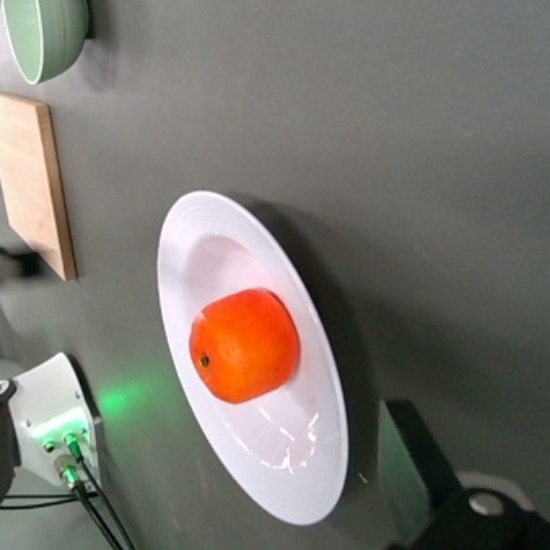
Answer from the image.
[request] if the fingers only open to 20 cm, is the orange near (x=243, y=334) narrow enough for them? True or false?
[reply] True.
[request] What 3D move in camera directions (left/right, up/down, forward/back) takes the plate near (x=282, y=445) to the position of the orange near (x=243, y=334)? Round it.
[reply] Left by 3 cm, then up by 8 cm, then back by 4 cm.
